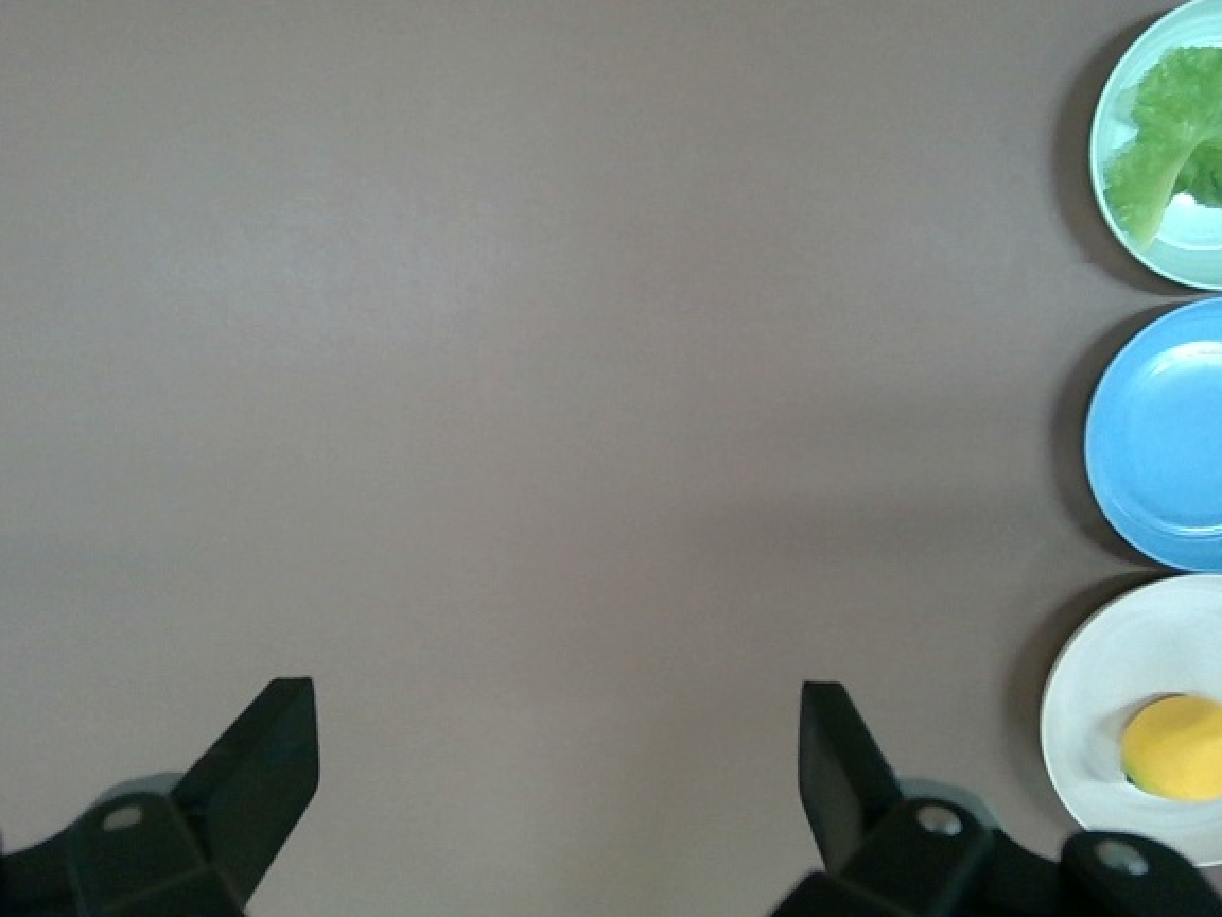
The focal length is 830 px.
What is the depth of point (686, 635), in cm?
62.1
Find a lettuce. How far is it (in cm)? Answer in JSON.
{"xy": [1199, 132], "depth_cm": 55.1}
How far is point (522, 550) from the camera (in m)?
0.61
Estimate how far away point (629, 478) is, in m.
0.61
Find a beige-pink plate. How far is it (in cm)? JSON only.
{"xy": [1108, 663], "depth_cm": 60.8}
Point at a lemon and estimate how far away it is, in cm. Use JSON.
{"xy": [1189, 748], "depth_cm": 57.5}
